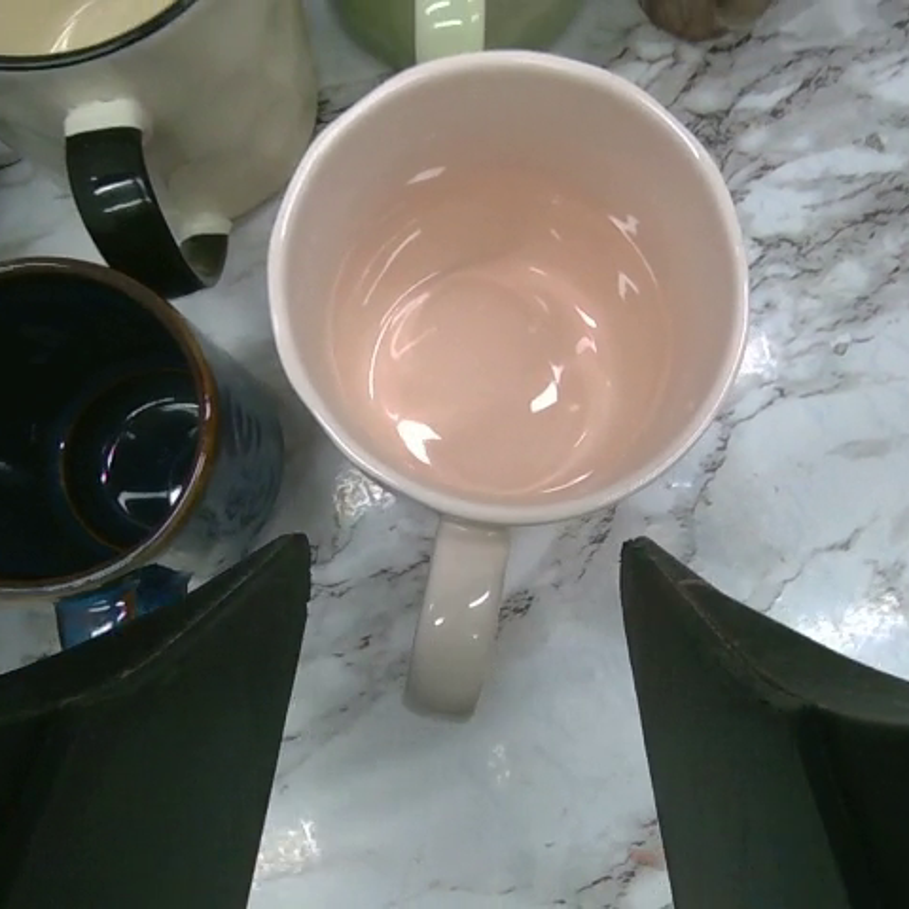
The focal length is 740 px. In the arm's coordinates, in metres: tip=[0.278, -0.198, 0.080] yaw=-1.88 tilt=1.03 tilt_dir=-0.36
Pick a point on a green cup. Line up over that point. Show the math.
Green cup: at (391, 29)
Spot straight below the gripper: (463, 557)
Error right in the image ~ -0.019 m
Error up in the image ~ 0.141 m
Image right, in the arm's axes = (cos(yaw), sin(yaw)) = (cos(-1.88), sin(-1.88)) = (-0.304, -0.953)
Image up, in the arm's axes = (-sin(yaw), cos(yaw)) = (0.953, -0.304)
Move = error right * image right + error up * image up = -0.019 * (-0.304, -0.953) + 0.141 * (0.953, -0.304) = (0.140, -0.025) m
Goal = tip + move = (0.278, -0.198) + (0.140, -0.025) = (0.418, -0.223) m
Length of the move = sqrt(0.140**2 + (-0.025)**2) = 0.142 m
Lined up already (within 0.02 m)? 0.142 >= 0.02, so no
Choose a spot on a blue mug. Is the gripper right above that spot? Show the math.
Blue mug: at (84, 455)
Spot straight below the gripper: (463, 557)
Error right in the image ~ -0.100 m
Error up in the image ~ 0.029 m
Image right, in the arm's axes = (cos(yaw), sin(yaw)) = (cos(-1.88), sin(-1.88)) = (-0.304, -0.953)
Image up, in the arm's axes = (-sin(yaw), cos(yaw)) = (0.953, -0.304)
Move = error right * image right + error up * image up = -0.100 * (-0.304, -0.953) + 0.029 * (0.953, -0.304) = (0.058, 0.086) m
Goal = tip + move = (0.278, -0.198) + (0.058, 0.086) = (0.336, -0.112) m
Length of the move = sqrt(0.058**2 + 0.086**2) = 0.104 m
Lined up (within 0.02 m)? 0.104 >= 0.02, so no
